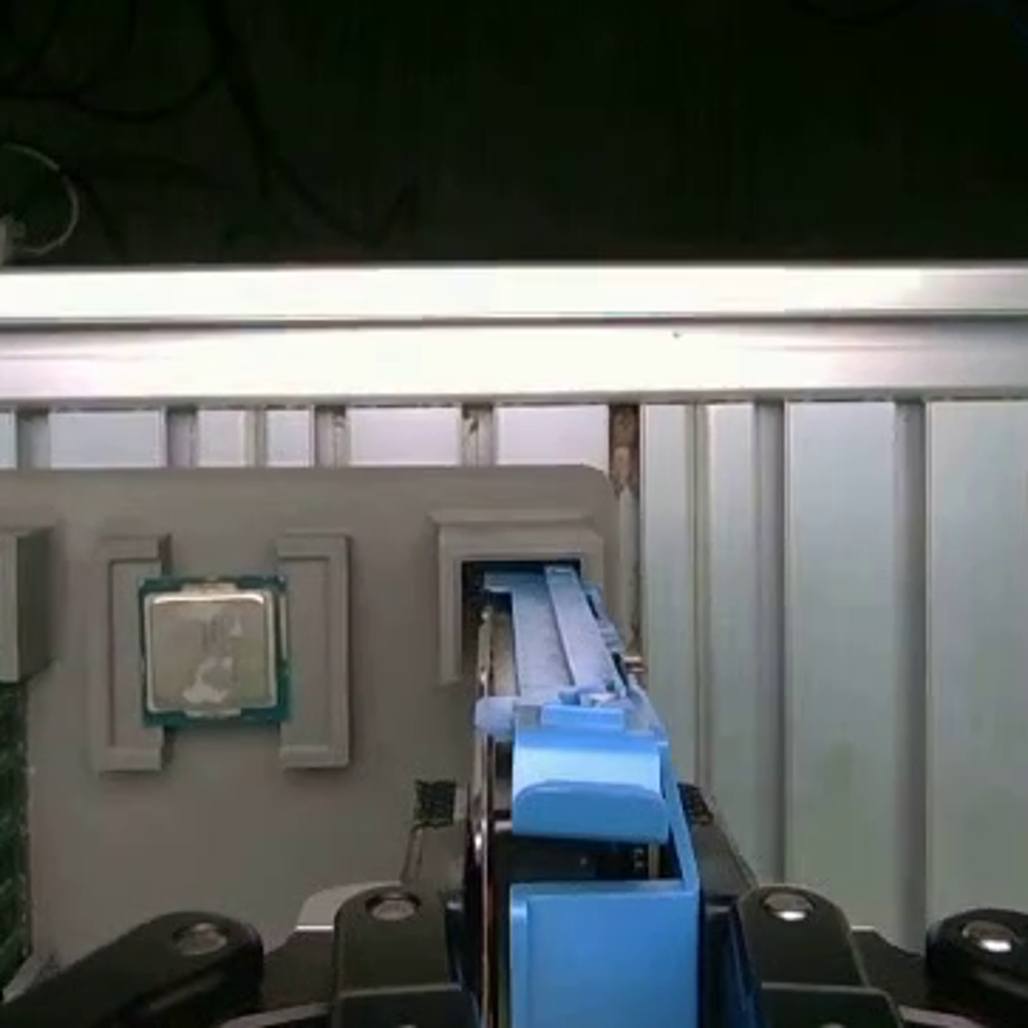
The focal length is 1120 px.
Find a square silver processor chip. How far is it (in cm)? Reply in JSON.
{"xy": [213, 649], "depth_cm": 28.1}
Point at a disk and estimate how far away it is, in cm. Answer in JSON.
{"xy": [573, 749], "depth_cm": 13.9}
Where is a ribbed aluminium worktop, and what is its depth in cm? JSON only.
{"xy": [1023, 692], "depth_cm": 31.2}
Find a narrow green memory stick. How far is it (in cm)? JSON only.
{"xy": [1, 760], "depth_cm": 27.4}
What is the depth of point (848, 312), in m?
0.307
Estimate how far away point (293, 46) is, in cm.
111.9
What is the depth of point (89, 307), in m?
0.297
